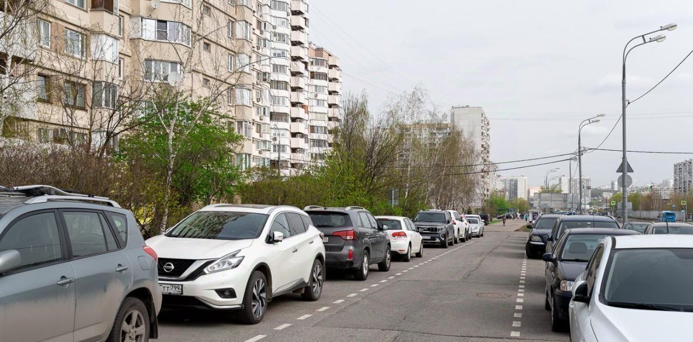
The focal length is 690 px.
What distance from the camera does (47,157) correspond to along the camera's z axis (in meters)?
13.5

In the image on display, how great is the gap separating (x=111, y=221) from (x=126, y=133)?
1663 centimetres

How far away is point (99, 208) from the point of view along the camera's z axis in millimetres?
6629

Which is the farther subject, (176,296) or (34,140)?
(34,140)

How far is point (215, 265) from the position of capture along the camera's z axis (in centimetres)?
941

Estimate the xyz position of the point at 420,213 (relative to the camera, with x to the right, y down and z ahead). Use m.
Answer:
(3.67, 2.08, 34.12)

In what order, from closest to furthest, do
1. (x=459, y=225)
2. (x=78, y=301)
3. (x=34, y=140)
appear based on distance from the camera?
(x=78, y=301)
(x=34, y=140)
(x=459, y=225)

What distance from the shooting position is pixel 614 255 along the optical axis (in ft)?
21.0

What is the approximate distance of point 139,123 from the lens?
18391 mm

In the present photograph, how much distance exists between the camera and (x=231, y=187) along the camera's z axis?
23.0m

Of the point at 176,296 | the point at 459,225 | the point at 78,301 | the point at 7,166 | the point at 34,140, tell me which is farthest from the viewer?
the point at 459,225

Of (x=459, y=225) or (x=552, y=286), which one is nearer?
(x=552, y=286)

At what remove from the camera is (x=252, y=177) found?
2503cm

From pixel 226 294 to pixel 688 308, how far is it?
5.83 meters

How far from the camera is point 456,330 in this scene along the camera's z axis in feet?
31.6

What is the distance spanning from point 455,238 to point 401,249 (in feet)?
51.7

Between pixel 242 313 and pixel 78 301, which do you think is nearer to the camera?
pixel 78 301

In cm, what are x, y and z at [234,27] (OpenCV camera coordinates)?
(-683, -874, 4231)

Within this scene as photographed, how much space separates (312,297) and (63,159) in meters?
5.76

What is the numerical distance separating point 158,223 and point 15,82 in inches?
181

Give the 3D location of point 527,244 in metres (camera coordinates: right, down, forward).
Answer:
(6.67, 2.71, 25.48)

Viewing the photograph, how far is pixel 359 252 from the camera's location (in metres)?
16.4

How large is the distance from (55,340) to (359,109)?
33.0 meters
